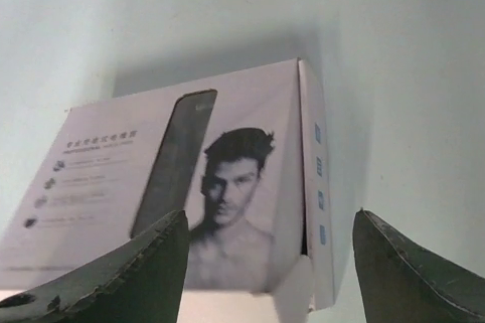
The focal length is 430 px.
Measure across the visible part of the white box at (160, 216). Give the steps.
True size ≈ 28.0 cm
Opposite edges: (12, 224), (329, 207)
Size in the image = √((329 - 12)² + (224 - 207)²) = 317 px
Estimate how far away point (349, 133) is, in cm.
39.7
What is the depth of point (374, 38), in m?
0.405
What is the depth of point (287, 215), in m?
0.309
